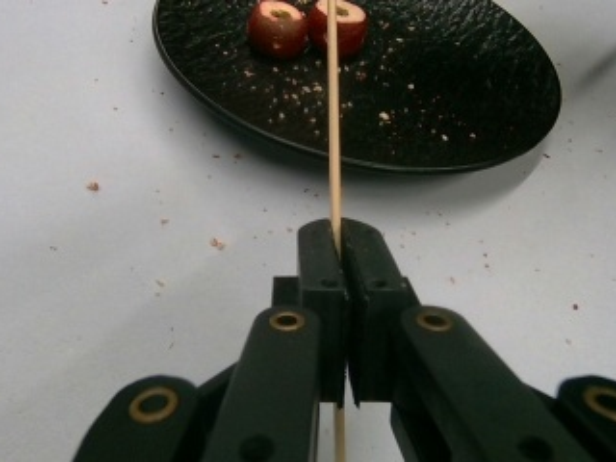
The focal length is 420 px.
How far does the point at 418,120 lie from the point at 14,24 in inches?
8.43

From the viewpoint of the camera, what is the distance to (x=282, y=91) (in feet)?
0.64

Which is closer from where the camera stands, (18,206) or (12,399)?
(12,399)

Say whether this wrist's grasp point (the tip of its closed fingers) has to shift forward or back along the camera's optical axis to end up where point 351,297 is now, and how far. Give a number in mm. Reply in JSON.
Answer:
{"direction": "back", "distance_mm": 30}

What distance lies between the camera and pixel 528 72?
8.91 inches

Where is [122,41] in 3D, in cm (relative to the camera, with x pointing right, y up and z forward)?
(-9.9, 10.1, 21.7)

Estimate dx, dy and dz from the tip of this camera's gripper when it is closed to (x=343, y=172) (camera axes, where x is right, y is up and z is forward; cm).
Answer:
(1.1, 3.3, 7.1)

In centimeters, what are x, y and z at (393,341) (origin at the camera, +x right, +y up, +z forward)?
(1.4, -1.8, 7.0)

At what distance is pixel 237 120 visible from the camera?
0.16 m

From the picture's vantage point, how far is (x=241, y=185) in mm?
171

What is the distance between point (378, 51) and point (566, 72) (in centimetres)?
13.2

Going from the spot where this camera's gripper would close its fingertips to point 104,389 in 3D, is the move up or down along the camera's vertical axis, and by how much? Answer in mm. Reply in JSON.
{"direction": "down", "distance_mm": 38}

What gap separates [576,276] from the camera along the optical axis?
0.17 metres

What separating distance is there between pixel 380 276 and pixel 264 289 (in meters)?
0.07

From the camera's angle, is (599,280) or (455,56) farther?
(455,56)

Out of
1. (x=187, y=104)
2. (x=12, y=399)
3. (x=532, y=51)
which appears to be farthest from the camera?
(x=532, y=51)

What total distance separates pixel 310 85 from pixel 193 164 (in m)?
0.07

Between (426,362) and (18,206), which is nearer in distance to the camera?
(426,362)

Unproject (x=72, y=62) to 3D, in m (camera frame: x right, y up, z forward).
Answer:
(-0.116, 0.083, 0.200)

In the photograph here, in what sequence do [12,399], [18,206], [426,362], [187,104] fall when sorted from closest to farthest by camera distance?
[426,362] → [12,399] → [18,206] → [187,104]

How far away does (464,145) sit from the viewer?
182mm

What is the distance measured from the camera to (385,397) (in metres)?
0.08

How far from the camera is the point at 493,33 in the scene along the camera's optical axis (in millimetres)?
250

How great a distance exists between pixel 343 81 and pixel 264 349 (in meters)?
0.18

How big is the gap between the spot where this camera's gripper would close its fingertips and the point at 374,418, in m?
0.05

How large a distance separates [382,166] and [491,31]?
6.12 inches

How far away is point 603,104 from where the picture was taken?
0.840 ft
